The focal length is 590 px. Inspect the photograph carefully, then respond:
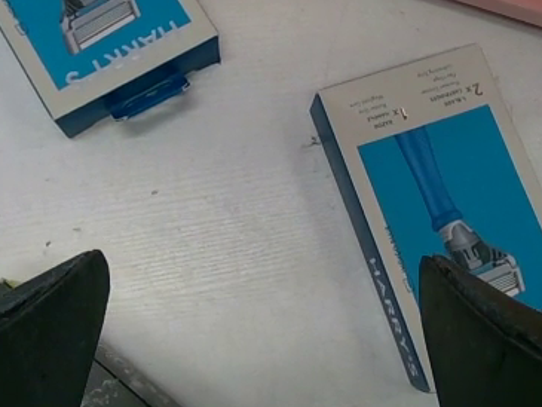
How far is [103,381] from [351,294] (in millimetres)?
155

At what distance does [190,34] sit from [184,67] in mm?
23

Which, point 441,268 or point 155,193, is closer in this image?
point 441,268

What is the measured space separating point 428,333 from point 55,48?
0.29m

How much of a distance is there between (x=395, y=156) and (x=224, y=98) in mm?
118

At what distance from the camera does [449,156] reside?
1.159ft

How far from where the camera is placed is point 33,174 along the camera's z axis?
1.202 ft

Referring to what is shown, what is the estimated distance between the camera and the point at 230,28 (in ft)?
1.29

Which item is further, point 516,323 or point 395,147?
point 395,147

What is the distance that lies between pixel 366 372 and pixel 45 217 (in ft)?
0.72

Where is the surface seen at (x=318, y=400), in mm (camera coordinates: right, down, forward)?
(29, 119, 353)

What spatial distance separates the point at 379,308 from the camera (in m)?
0.36

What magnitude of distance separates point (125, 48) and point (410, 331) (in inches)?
9.26

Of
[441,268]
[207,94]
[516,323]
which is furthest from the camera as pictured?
[207,94]

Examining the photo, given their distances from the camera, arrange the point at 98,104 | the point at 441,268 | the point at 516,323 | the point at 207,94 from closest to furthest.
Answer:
the point at 516,323 < the point at 441,268 < the point at 98,104 < the point at 207,94

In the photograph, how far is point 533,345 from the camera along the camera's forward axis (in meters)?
0.09

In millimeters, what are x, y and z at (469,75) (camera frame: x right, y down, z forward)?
(125, -81, 363)

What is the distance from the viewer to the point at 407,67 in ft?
1.18

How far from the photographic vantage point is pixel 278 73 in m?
0.39

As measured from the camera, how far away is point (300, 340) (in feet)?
1.18

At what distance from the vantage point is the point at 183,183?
1.220 ft

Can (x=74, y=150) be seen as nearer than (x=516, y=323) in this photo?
No

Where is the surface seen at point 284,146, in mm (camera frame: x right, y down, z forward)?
(9, -37, 381)
